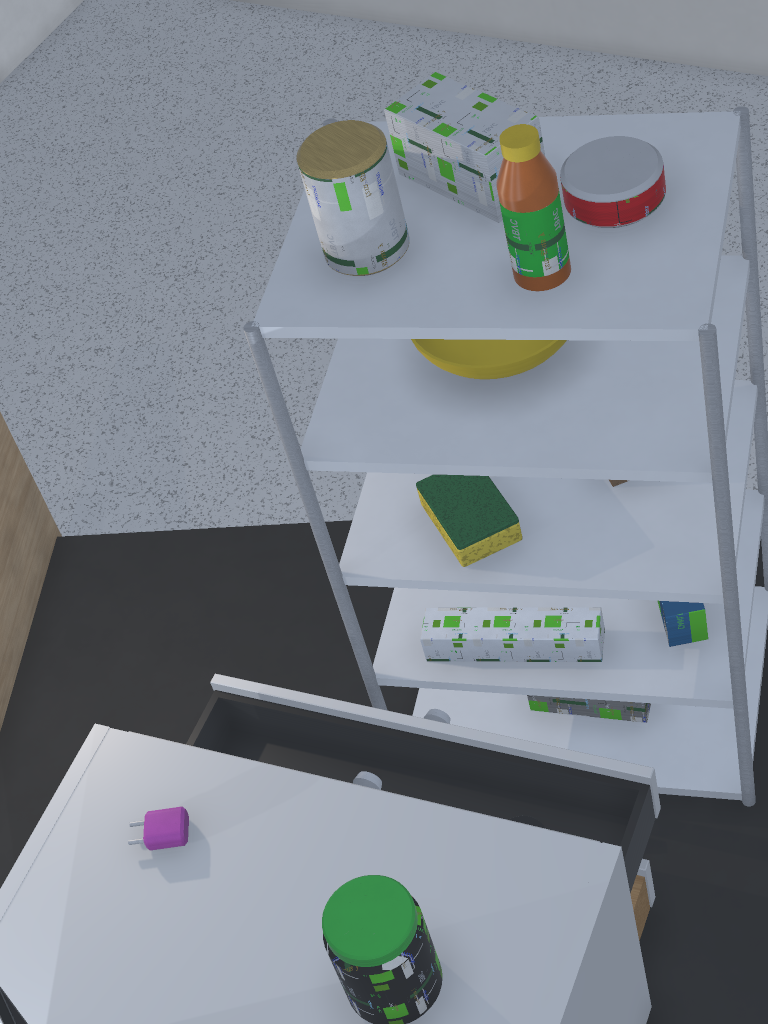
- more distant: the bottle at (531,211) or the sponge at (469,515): The sponge
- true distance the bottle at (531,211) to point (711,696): 1.9 feet
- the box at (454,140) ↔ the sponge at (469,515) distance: 1.2 feet
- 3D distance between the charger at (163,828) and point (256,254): 8.4 feet
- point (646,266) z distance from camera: 4.7 feet
